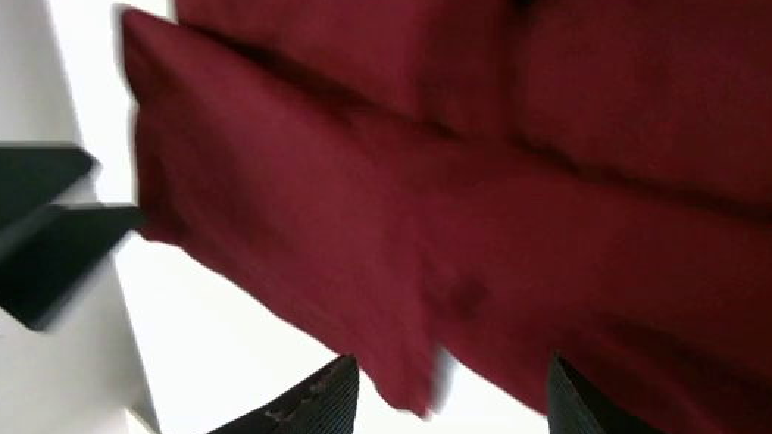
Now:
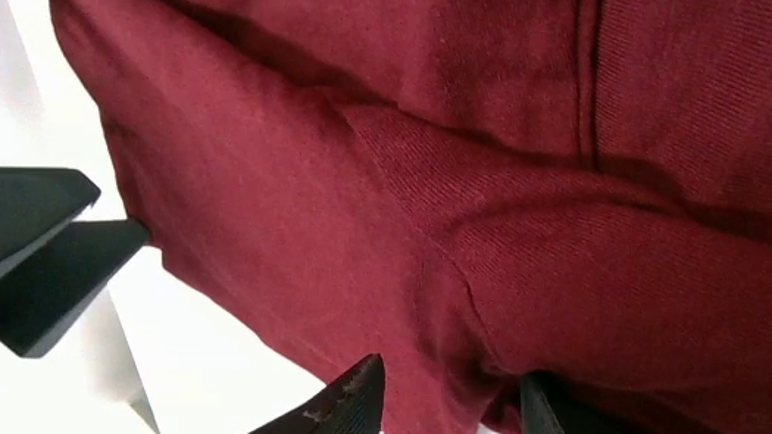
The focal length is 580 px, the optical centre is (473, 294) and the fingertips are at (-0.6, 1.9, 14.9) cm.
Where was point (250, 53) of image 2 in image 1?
[278, 75]
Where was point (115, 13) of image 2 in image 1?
[172, 47]
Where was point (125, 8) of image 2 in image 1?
[180, 42]
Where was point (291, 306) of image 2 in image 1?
[298, 274]
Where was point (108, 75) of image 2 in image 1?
[159, 94]
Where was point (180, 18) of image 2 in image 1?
[224, 50]
